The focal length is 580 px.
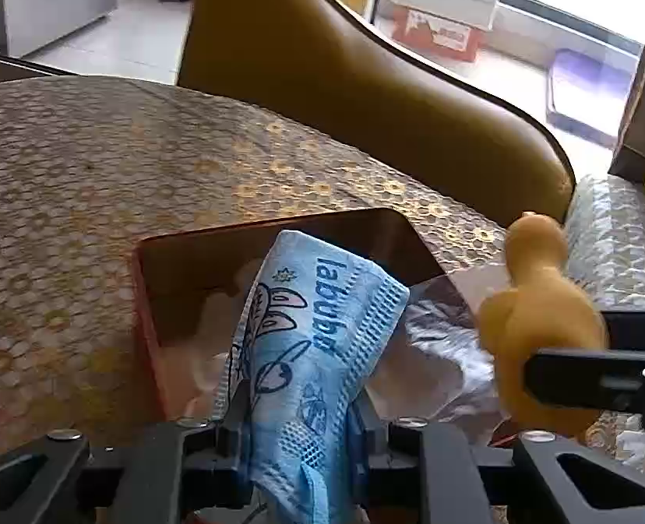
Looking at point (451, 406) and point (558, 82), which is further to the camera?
point (558, 82)

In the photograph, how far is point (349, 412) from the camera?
116 mm

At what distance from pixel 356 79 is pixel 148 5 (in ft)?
5.718

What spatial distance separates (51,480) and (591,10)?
2.631m

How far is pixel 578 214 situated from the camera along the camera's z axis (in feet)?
2.311

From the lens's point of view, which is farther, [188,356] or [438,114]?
[438,114]

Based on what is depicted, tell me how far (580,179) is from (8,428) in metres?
0.771

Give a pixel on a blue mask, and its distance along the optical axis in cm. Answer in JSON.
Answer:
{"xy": [311, 360], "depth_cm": 11.9}

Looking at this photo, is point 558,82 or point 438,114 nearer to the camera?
point 438,114

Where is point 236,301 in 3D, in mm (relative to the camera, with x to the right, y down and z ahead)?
(-54, 25, 364)

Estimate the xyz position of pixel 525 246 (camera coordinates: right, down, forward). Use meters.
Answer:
(0.077, -0.006, 0.213)

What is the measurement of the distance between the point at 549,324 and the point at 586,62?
2.472 m

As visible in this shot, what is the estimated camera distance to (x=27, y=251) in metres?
0.387

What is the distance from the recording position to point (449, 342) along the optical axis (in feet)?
1.000

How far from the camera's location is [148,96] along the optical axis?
56.6 cm

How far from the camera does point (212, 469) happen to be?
90 mm

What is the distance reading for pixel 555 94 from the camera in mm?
1981

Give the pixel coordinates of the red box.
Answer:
(149, 318)

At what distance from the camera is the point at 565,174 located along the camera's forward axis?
77.6cm
